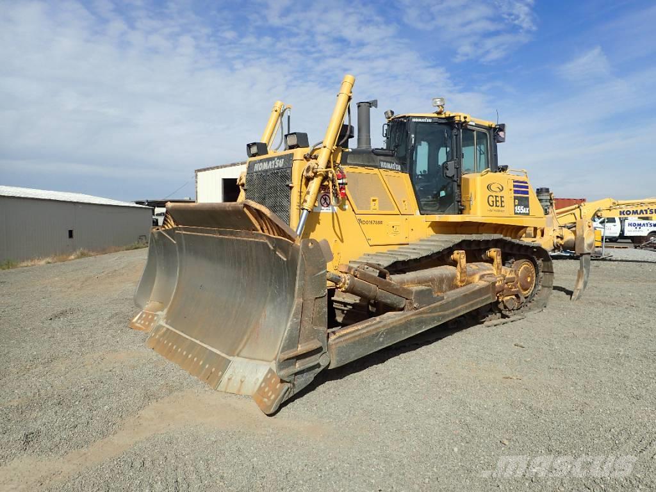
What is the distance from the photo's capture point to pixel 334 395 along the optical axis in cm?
404

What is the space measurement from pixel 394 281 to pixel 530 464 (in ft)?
8.16

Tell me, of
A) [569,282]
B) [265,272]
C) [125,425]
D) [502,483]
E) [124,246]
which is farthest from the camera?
[124,246]

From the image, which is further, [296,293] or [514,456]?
[296,293]

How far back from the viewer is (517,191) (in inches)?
289

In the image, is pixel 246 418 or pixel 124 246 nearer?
pixel 246 418

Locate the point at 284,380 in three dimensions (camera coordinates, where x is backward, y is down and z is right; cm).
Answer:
(-366, 110, -35)

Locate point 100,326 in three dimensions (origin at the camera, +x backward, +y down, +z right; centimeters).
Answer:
(-641, 114, -324)

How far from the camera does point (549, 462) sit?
2.97 metres

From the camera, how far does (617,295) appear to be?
8852 mm

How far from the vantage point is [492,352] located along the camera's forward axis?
17.4 ft

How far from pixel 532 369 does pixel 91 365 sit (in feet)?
15.2

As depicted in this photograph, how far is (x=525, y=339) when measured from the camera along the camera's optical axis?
585 cm

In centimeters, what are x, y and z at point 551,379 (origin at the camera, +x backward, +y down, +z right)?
(-441, 131, 219)

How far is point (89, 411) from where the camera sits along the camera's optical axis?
3.67 m

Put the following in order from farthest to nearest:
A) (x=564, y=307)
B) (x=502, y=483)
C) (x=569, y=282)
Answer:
(x=569, y=282) → (x=564, y=307) → (x=502, y=483)

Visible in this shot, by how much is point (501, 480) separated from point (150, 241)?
5282mm

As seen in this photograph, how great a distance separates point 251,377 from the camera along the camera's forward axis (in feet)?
12.6

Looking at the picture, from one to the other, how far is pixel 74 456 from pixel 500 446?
2914mm

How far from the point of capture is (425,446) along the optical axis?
3170mm

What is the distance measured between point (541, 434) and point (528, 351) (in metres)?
2.15

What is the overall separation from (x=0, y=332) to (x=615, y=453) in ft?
23.2

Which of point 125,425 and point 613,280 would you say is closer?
point 125,425
